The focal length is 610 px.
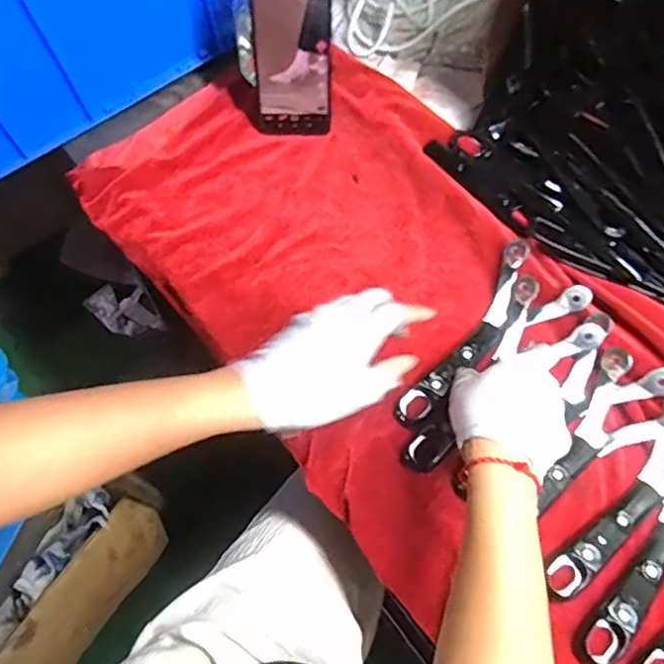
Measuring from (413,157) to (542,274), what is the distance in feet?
0.588

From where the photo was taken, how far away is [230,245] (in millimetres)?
597

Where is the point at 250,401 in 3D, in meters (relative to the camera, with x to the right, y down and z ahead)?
(-0.054, 0.046, 0.401)

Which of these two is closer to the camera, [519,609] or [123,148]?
[519,609]

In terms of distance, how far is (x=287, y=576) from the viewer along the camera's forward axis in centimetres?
54.5

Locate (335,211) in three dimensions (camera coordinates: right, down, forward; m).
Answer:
(0.004, -0.124, 0.619)

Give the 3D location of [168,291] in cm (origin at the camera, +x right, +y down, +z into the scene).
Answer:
(-16.1, -4.0, 59.4)

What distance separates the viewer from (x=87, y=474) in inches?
14.89

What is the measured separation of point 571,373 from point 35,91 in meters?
0.585

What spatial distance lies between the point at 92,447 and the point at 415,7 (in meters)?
0.650

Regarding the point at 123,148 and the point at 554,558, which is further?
the point at 123,148

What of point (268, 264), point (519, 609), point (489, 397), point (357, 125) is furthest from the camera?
point (357, 125)

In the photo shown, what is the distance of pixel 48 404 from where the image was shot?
374 mm

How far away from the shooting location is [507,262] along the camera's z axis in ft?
1.910

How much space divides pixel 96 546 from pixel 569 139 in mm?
733

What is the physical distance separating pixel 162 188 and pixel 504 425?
16.24 inches

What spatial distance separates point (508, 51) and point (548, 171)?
126 mm

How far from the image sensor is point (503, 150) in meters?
0.627

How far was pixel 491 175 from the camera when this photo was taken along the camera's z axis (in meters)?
0.629

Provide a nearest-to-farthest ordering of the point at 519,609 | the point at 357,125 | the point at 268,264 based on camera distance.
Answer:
the point at 519,609, the point at 268,264, the point at 357,125

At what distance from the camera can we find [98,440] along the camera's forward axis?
0.373 meters

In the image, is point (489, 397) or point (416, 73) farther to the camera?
point (416, 73)

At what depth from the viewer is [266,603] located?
0.533 meters
